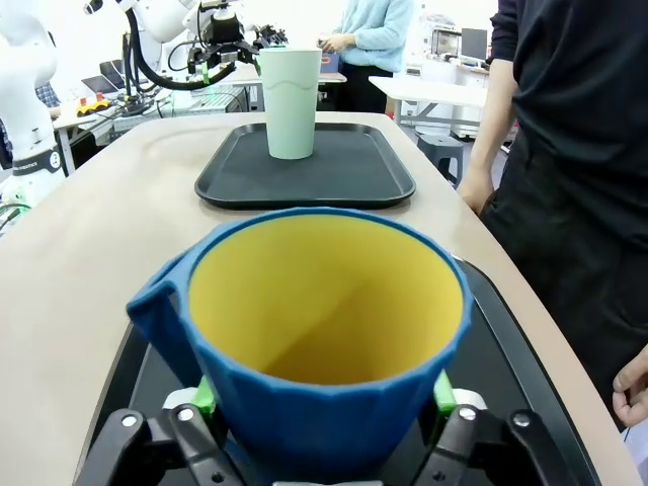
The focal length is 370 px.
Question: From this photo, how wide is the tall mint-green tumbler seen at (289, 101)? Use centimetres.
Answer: The tall mint-green tumbler seen at (289, 101): about 7 cm.

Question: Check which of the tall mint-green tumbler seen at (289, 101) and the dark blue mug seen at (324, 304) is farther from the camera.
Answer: That would be the tall mint-green tumbler.

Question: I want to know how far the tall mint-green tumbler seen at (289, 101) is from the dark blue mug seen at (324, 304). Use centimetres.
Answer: Roughly 41 cm.

